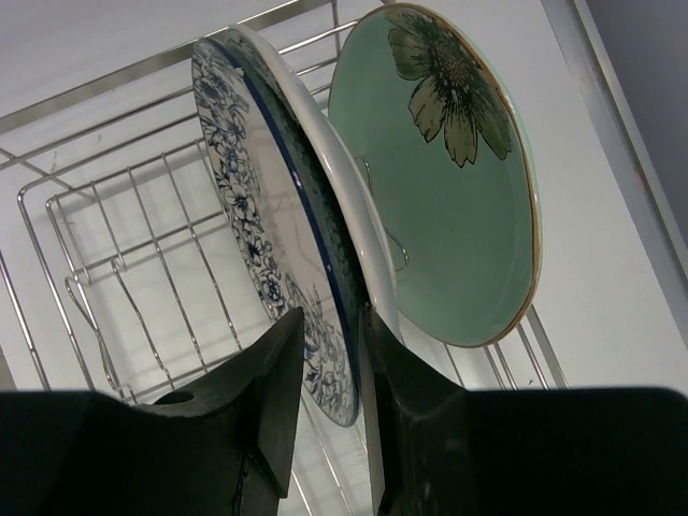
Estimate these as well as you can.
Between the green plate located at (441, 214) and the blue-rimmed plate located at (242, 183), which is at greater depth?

The blue-rimmed plate

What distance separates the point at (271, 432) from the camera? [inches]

3.5 inches

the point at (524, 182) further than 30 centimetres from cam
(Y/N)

N

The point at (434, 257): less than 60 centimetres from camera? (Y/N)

Y

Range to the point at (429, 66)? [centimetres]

21.0 centimetres

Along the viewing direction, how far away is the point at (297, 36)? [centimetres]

36.6 centimetres

